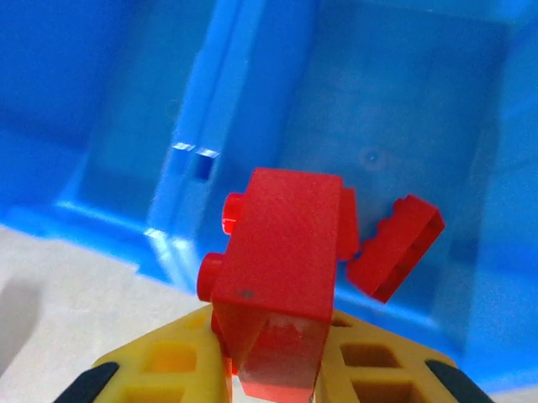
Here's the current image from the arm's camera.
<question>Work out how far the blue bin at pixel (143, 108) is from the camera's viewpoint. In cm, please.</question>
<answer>~26.2 cm</answer>
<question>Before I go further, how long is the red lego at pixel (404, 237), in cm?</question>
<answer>~6.3 cm</answer>
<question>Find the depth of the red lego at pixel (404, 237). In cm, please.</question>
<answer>~19.0 cm</answer>
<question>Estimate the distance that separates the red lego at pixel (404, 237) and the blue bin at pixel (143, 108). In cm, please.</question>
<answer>~21.4 cm</answer>
